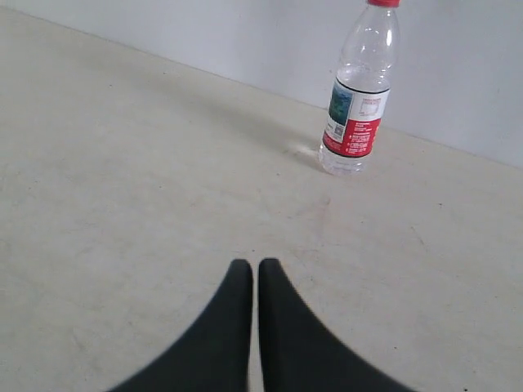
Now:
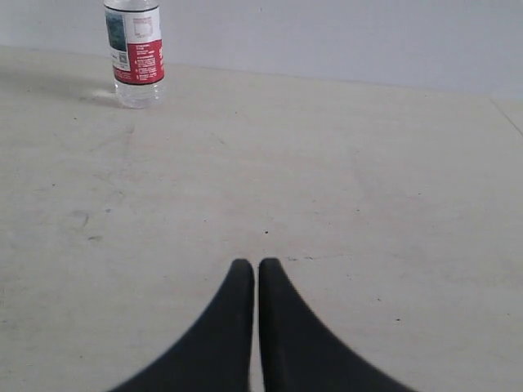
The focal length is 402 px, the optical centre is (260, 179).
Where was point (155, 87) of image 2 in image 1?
[360, 160]
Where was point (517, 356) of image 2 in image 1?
out of view
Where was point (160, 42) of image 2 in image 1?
[380, 120]
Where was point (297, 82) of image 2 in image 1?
[516, 177]
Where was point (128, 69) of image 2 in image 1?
[340, 141]
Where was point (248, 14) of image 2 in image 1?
[479, 95]
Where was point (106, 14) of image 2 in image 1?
[336, 88]
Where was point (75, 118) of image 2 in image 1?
[278, 175]
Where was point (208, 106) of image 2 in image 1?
[408, 188]
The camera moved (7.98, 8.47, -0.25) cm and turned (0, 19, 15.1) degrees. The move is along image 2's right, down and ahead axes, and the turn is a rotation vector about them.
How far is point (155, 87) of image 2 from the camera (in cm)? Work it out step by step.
Match in image 1: (360, 160)
Lens distortion: small
With the camera's turn undone = (360, 160) rotated by (0, -19, -15.1) degrees = (218, 153)
Shift in y = 153 − 87 = 66 px
Pixels from centre = 153 − 179 = -26 px
Depth = (focal length × move down − pixels from centre × move ahead) ÷ shift = (402 × 8.47 − (-26) × (-0.25)) ÷ 66 = (3404.94 − 6.5) ÷ 66 = 3398.44 ÷ 66 = 51.5 cm
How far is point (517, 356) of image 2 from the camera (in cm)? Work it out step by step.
Match in image 1: out of view, so can't triangulate
Estimated depth ≈ 28.6 cm
